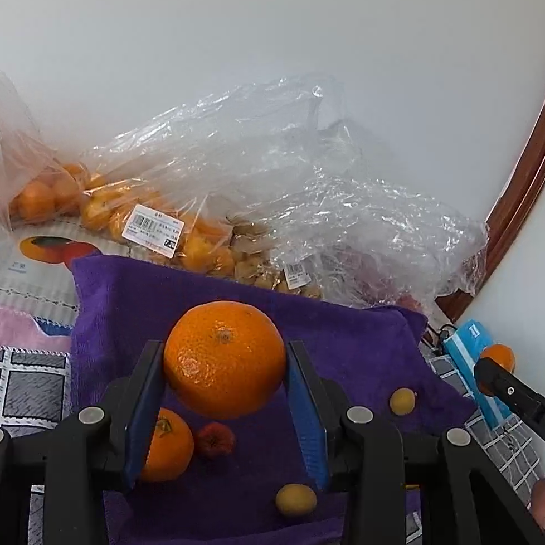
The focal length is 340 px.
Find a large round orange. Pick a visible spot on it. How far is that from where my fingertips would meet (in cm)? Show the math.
Where the fingertips would meet: at (224, 352), depth ≈ 13.1 cm
Large round orange: at (225, 359), depth ≈ 10.2 cm
Ahead = object depth - fingertip depth = 10.2 - 13.1 = -2.9 cm
Right of the fingertips ≈ 0.0 cm
Down from the fingertips ≈ -0.5 cm
Total distance = √(ahead² + right² + down²) = √((-2.9)² + 0.0² + (-0.5)²) = 2.9 cm
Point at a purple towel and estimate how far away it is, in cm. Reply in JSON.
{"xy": [348, 344], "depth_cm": 33.9}
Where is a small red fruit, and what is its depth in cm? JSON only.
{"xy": [215, 440], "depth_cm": 17.9}
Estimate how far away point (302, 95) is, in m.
0.286
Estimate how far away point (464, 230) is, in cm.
26.6
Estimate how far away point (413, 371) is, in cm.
31.8
